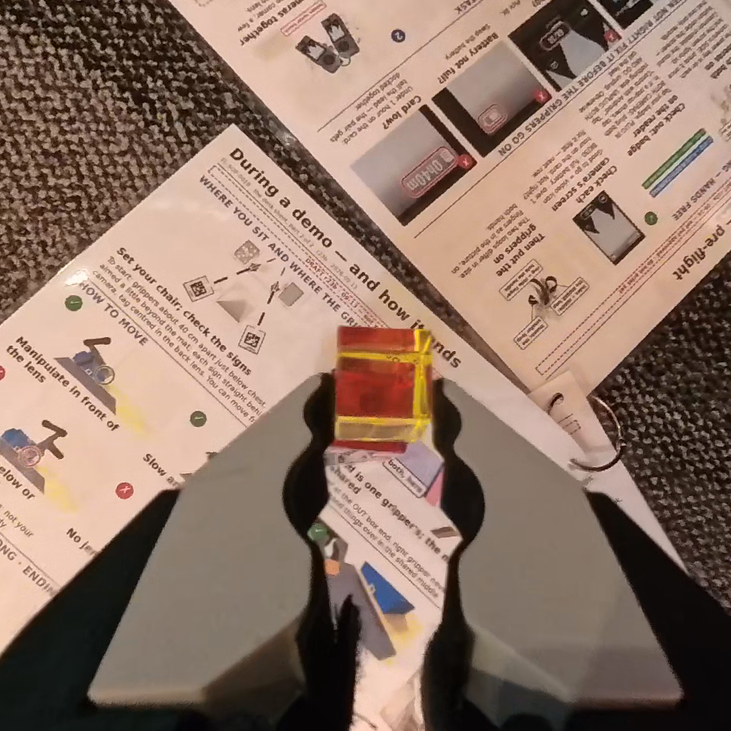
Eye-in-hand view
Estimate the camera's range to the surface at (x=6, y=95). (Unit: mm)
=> ~322 millimetres
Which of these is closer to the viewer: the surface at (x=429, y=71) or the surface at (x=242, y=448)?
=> the surface at (x=242, y=448)
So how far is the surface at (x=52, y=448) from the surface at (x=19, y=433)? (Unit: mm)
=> ~18 millimetres
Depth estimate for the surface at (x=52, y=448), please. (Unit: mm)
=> ~282 millimetres
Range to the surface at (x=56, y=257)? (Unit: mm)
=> ~306 millimetres
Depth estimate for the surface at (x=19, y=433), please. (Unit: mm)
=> ~282 millimetres
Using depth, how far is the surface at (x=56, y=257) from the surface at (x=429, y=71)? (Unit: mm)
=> ~237 millimetres
